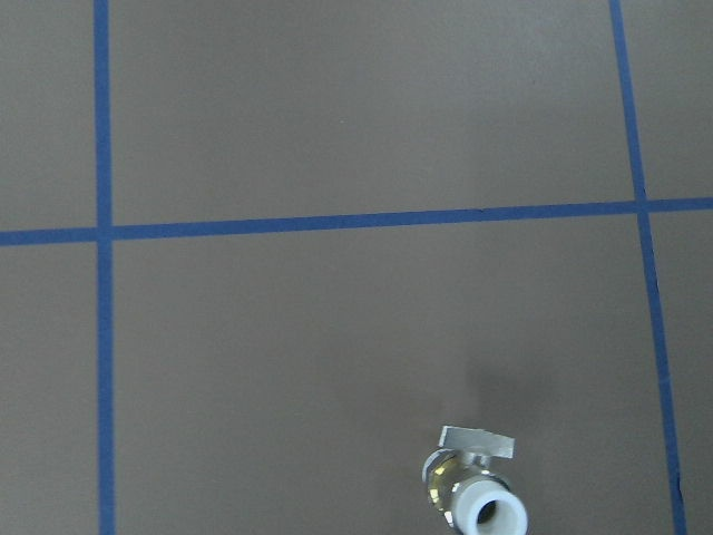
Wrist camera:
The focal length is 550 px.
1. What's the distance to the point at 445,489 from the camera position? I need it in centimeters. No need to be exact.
35 cm
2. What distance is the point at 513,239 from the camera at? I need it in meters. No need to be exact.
0.42 m
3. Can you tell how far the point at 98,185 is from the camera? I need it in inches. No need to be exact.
15 in
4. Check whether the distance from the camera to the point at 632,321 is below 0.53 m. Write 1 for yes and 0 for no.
1
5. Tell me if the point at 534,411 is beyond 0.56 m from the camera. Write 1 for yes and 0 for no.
0
